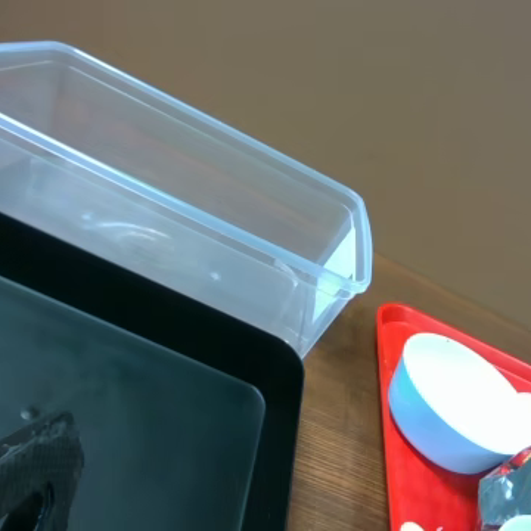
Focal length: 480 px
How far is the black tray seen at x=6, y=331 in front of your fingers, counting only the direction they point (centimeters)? About 16.2 cm, forward only.
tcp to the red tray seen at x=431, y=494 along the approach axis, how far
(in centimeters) Close to 15.8 cm.
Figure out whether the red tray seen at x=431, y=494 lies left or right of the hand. Right.
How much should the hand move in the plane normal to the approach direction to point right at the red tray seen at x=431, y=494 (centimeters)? Move the gripper 8.0 cm to the right and 21.6 cm down.
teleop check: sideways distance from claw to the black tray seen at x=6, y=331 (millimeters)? Maybe 181 mm to the left.
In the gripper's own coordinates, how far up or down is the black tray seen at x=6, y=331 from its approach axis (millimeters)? It's 84 mm down in the gripper's frame.
